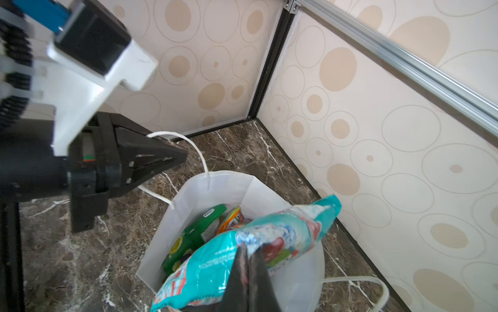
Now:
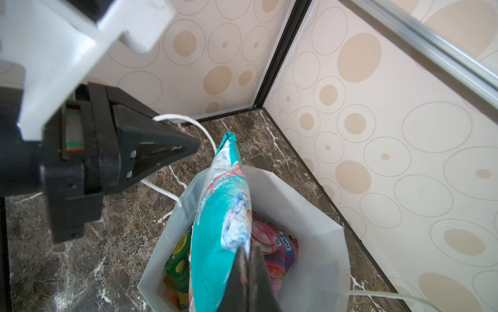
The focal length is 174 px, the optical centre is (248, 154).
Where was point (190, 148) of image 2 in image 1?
[179, 158]
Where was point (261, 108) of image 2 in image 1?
[254, 118]
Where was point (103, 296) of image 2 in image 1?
[108, 300]
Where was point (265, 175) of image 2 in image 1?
[249, 179]
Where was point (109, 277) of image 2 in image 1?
[113, 282]
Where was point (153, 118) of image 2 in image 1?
[147, 136]
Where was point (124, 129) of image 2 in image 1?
[123, 145]
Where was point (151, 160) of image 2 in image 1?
[146, 169]
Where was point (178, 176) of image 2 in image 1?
[177, 186]
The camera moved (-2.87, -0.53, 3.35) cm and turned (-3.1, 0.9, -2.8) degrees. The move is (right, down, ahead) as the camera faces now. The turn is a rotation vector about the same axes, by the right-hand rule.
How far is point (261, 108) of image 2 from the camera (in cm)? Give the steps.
In image 1: (254, 118)
Lens distortion: small
With the camera's turn undone = (254, 118) rotated by (3.1, -0.9, 2.8) degrees = (253, 108)
Parallax in x = 253 - 261 = -8 px, too small to triangulate
Depth ≈ 75.2 cm
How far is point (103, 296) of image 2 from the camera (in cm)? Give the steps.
In image 1: (108, 300)
Lens distortion: small, but non-square pixels can throw off triangulation
Depth ≈ 31.2 cm
